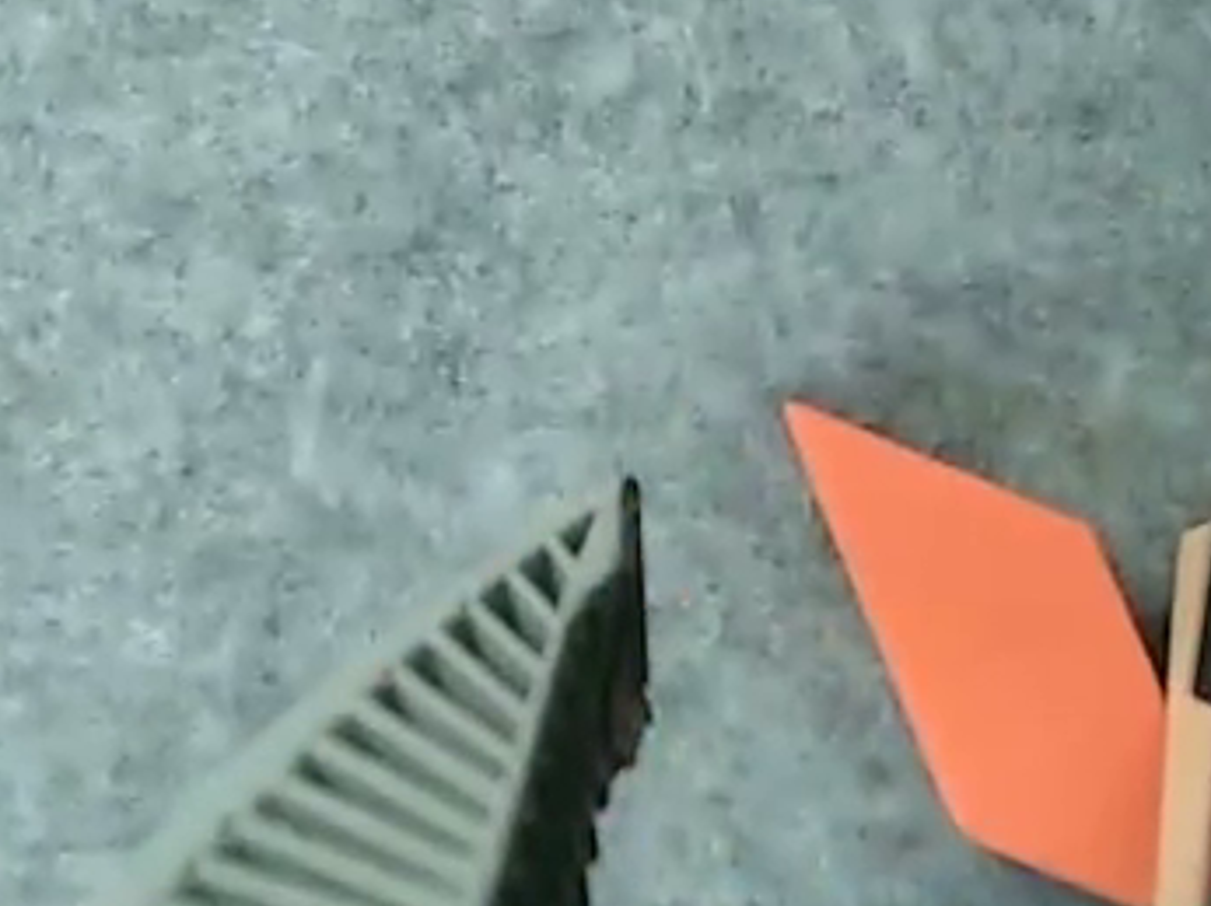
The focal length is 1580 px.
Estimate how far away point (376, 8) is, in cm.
17.8
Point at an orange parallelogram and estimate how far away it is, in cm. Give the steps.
Location: (992, 599)
Edge pixels: (897, 687), (1121, 594)
Apparent span = √((1121 - 897)² + (687 - 594)²) = 243 px
Real span ≈ 2.5 cm
Distance = focal length × real span / apparent span = 1580 × 2.5 / 243 = 16.3 cm
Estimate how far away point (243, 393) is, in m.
0.172
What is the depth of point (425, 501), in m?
0.172
